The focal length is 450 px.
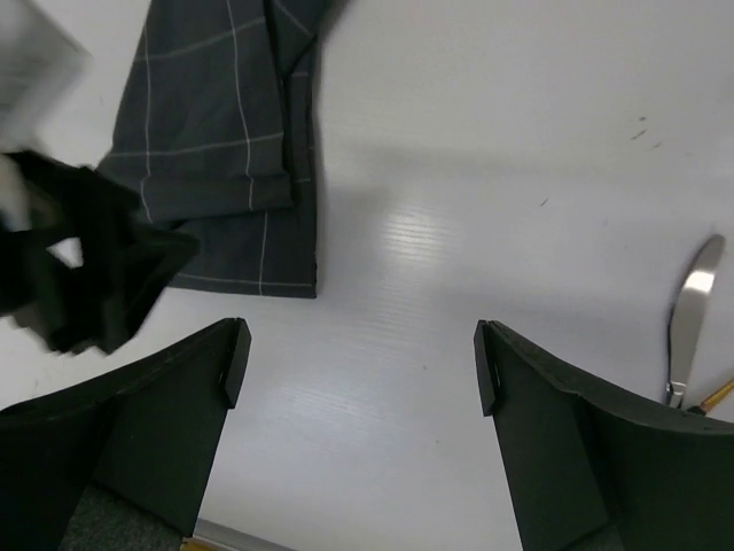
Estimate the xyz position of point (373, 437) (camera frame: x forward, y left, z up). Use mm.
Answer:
(386, 3, -142)

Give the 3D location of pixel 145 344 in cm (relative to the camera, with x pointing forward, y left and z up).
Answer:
(43.6, 22.6, -7.1)

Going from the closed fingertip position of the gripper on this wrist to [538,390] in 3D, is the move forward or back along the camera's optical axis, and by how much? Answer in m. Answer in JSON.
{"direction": "back", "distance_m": 0.051}

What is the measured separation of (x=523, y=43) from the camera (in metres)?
0.338

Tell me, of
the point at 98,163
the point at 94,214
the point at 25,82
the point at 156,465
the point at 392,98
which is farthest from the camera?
the point at 98,163

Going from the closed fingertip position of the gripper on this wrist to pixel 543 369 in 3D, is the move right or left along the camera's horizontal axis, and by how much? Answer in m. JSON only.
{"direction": "right", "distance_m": 0.043}

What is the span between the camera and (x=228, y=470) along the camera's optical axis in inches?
16.67

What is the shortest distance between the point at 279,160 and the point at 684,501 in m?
0.356

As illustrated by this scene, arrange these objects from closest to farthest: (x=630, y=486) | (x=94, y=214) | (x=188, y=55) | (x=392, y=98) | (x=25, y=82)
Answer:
(x=630, y=486) → (x=25, y=82) → (x=94, y=214) → (x=392, y=98) → (x=188, y=55)

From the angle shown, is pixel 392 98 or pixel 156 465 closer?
pixel 156 465

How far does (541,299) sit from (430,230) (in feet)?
0.331

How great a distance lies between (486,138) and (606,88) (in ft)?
0.298

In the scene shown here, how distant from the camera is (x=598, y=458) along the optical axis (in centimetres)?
7.2

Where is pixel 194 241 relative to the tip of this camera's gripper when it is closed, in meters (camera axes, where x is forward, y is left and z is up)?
(0.119, 0.103, 0.037)

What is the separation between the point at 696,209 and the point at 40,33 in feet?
1.236

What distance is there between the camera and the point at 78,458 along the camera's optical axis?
2.81 inches

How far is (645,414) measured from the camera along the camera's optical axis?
7.3 centimetres

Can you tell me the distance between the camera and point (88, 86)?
1.435ft

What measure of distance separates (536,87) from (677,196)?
0.129 metres

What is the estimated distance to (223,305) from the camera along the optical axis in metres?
0.409

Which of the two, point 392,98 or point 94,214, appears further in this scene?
point 392,98

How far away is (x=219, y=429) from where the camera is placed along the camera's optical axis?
134 millimetres

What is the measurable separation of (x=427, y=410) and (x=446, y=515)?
9.2 centimetres

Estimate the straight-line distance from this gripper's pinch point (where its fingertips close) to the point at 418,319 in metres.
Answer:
0.222

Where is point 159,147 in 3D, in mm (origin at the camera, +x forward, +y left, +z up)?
(401, 195, 112)

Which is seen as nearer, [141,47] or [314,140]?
[314,140]

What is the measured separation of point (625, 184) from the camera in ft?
1.073
